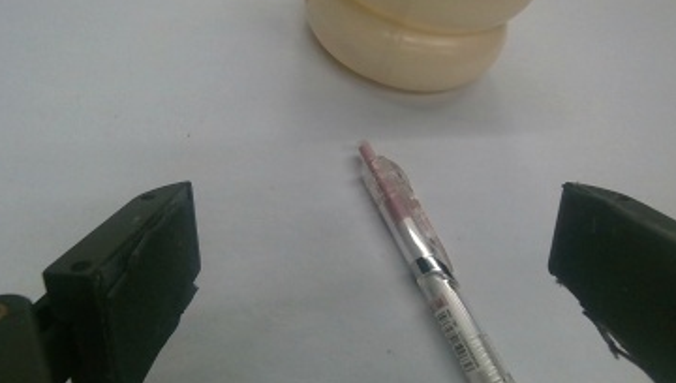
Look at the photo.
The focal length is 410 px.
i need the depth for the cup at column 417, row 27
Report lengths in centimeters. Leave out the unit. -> 16.4
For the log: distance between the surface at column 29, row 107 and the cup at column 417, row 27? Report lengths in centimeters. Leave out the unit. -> 15.4
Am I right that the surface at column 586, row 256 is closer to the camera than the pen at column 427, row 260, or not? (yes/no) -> yes
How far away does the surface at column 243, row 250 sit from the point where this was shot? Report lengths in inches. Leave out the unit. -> 5.3
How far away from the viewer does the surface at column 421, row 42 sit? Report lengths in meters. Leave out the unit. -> 0.170
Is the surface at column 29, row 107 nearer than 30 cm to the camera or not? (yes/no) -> yes
